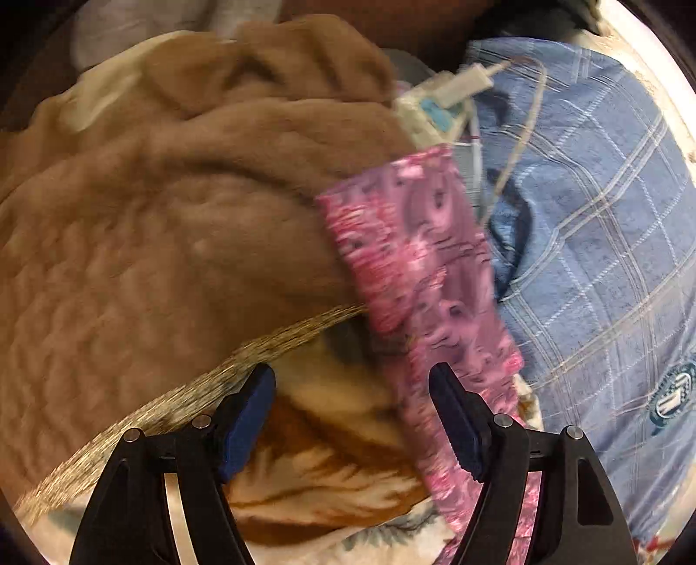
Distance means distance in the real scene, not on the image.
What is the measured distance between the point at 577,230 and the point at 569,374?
17.2 cm

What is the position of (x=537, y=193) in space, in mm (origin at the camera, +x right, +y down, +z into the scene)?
(173, -94, 191)

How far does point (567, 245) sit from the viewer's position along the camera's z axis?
0.646ft

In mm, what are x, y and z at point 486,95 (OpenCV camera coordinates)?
(130, -189, 179)

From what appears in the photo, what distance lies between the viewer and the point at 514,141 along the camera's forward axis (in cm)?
18.3

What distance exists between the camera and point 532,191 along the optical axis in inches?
7.57

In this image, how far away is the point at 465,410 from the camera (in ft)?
0.261

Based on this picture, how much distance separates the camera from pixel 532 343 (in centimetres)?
23.9

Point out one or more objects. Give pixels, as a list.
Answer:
- brown plush blanket (173, 195)

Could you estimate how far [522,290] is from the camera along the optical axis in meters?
0.226

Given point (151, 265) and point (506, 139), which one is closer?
point (151, 265)

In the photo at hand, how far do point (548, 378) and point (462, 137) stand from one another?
0.281 m

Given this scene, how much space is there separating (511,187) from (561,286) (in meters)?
0.113

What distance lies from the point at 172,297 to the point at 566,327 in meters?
0.337

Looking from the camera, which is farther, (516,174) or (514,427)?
(516,174)

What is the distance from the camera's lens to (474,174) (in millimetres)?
203

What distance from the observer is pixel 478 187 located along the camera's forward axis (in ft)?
0.676

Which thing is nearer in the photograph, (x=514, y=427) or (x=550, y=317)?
(x=514, y=427)
